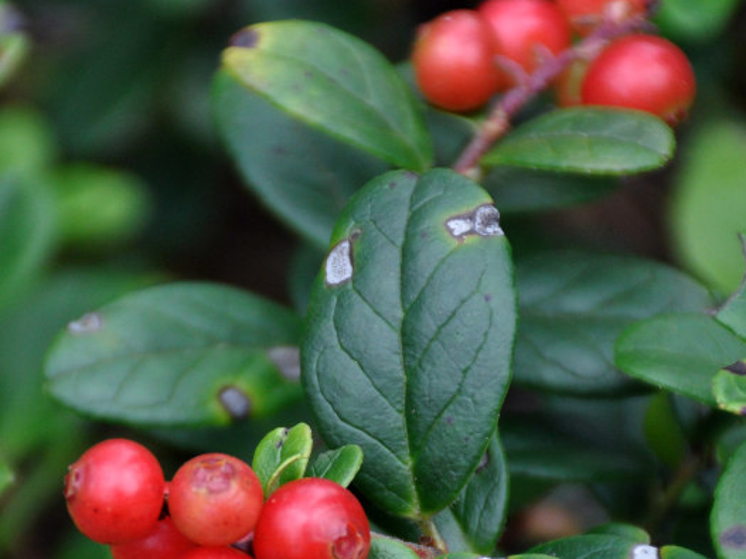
Does the spot at column 156, row 401 lie farther from the camera than the spot at column 405, row 459? Yes or no? Answer: Yes
Does the green leaf seen at column 411, row 338 lie farther from the camera than the spot at column 261, row 361? Yes or no? Answer: No
Measure the green leaf seen at column 411, row 338 to the spot at column 261, row 361, straight line. Measure in meters. Answer: 0.029m
